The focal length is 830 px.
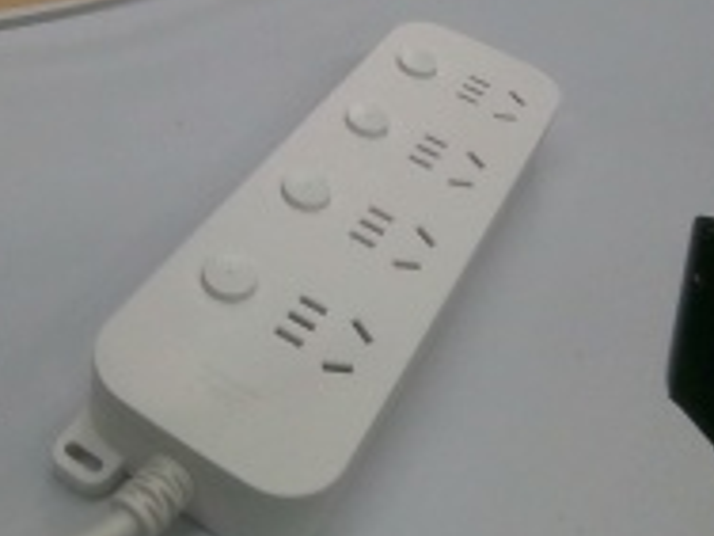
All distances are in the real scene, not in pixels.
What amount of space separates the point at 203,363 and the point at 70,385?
4.7 centimetres

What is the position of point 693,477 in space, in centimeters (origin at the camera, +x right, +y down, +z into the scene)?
(9.3, 5.8, 25.2)

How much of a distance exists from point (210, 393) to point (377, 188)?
89 millimetres

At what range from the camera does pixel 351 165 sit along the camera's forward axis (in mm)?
256

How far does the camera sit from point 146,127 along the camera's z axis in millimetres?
290

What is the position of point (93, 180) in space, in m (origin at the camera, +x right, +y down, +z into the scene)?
(-0.089, -0.029, 0.268)

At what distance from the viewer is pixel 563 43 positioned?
1.285ft

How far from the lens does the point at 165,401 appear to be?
188 millimetres

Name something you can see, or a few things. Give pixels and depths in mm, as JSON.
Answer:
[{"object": "white power strip", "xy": [328, 271], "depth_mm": 225}]

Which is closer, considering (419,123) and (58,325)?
(58,325)

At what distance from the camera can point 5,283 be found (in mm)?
233

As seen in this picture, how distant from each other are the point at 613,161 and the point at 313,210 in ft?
0.51

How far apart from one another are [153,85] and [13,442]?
154 millimetres

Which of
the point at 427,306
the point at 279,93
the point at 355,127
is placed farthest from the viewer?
the point at 279,93

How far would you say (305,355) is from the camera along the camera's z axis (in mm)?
206

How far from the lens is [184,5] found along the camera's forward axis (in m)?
0.34

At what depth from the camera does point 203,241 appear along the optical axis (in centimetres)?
22.2

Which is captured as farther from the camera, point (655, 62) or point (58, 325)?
point (655, 62)
